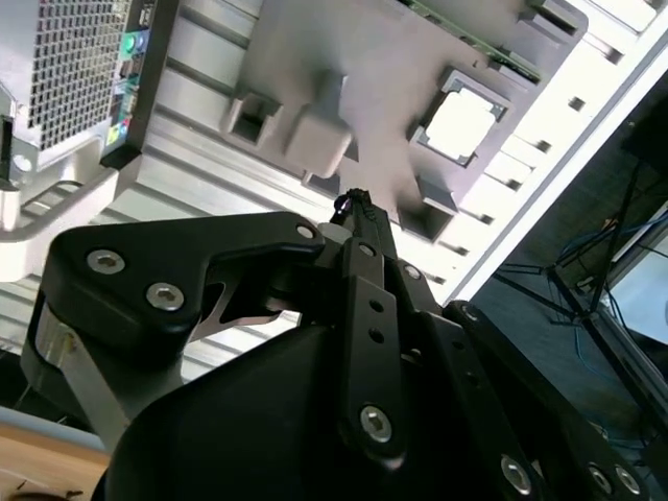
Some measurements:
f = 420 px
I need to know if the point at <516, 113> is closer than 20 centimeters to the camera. no
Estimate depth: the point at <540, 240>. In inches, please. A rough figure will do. around 54 inches
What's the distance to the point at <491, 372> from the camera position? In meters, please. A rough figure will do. around 0.11 meters
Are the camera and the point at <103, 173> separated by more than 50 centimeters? no
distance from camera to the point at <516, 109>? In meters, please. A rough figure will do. around 0.33 meters
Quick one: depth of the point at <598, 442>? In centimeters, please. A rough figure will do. around 9 centimeters
